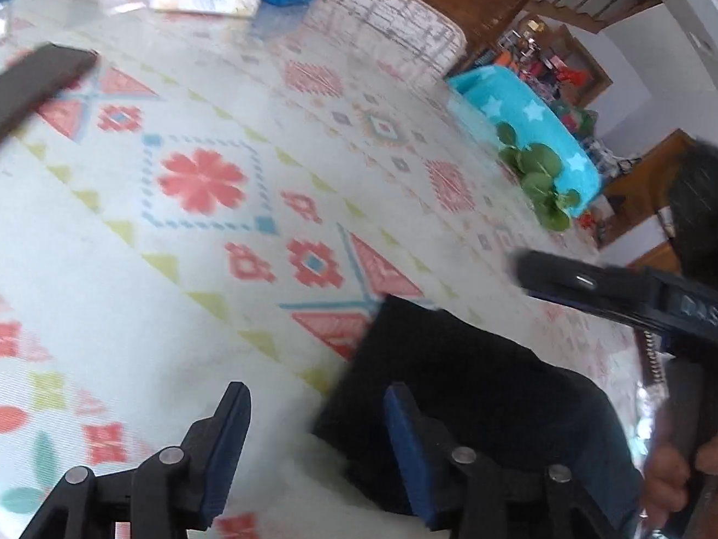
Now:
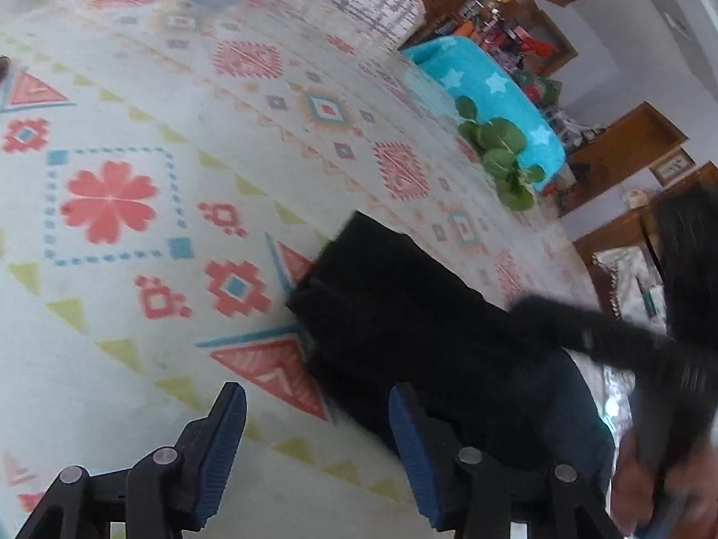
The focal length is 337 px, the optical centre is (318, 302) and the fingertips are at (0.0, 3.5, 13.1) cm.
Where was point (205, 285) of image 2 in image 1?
[287, 257]
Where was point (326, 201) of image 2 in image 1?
[387, 204]
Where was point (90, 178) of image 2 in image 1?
[184, 160]
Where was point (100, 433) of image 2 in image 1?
[182, 373]
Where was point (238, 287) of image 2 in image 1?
[316, 263]
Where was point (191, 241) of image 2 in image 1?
[275, 221]
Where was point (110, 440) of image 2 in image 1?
[191, 380]
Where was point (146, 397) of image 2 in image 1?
[230, 344]
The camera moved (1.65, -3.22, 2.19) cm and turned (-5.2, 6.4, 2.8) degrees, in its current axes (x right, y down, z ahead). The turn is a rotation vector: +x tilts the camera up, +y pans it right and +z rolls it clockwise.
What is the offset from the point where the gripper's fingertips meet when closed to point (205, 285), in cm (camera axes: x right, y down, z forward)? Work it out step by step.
Same point in image 1: (287, 257)
Lens distortion: small
Corrected for the turn = (287, 257) rotated by (5.2, -6.4, -2.8) degrees = (245, 227)
Shift in y = 227 - 285 = -58 px
Pixels from centre = 227 - 302 = -75 px
Depth = (focal length * move down - pixels from centre * move ahead) / shift = (337 * (-3.22) - (-75) * 2.19) / (-58) = (-1085.14 - (-164.25)) / (-58) = -920.89 / (-58) = 15.9 cm
Right of the camera ≈ -5.6 cm
Down from the camera ≈ -0.9 cm
Offset = (right, down, depth) - fingertips = (-5.6, -0.9, 15.9) - (0.0, 3.5, 13.1) = (-5.6, -4.4, 2.8) cm
Would closing now pinch that exact spot? no
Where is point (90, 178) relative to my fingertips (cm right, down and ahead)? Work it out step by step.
Same point in image 1: (184, 160)
Lens distortion: too large to triangulate
Depth ≈ 14.3 cm
Right of the camera ≈ -12.3 cm
Down from the camera ≈ -6.7 cm
Offset = (right, down, depth) - fingertips = (-12.3, -6.7, 14.3) - (0.0, 3.5, 13.1) = (-12.3, -10.2, 1.2) cm
Would closing now pinch that exact spot? no
